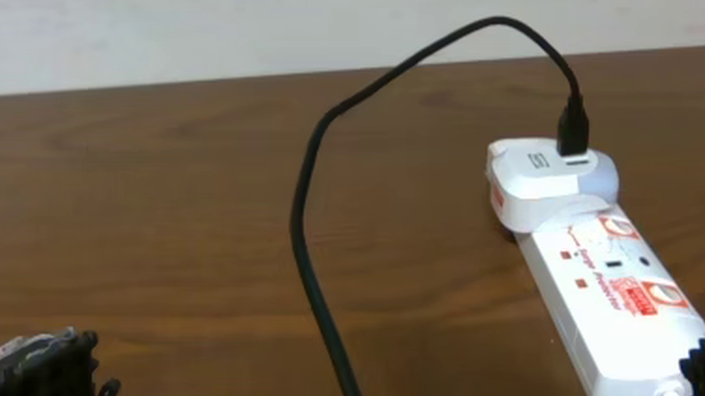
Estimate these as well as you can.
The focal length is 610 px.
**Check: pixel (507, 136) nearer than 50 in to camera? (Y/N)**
Y

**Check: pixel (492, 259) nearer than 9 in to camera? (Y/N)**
N

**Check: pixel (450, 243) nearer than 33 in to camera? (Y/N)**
Y

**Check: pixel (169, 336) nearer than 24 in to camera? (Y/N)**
Y

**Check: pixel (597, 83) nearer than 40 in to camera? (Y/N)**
Y

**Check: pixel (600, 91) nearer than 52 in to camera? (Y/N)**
Y

